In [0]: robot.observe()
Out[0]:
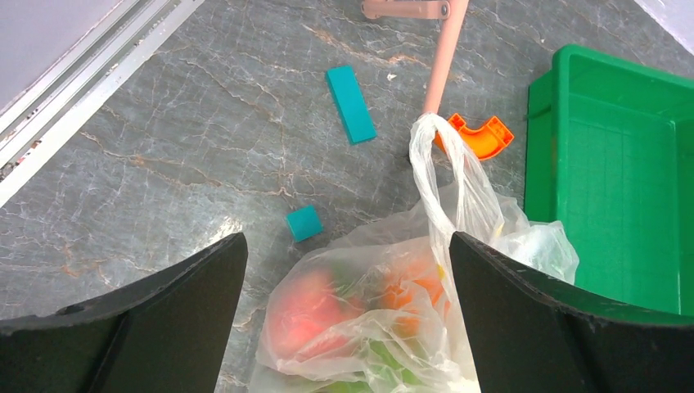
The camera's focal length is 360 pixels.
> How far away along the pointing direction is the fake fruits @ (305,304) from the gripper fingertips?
About 1.4 cm.
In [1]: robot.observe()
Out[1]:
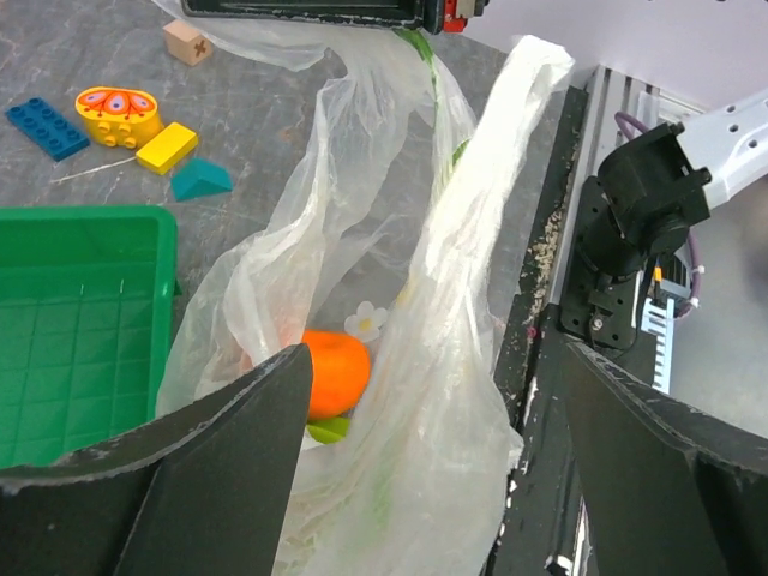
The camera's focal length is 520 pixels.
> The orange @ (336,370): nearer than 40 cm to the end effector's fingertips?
Yes.
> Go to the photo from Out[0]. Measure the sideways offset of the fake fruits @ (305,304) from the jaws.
2.9 cm to the left.
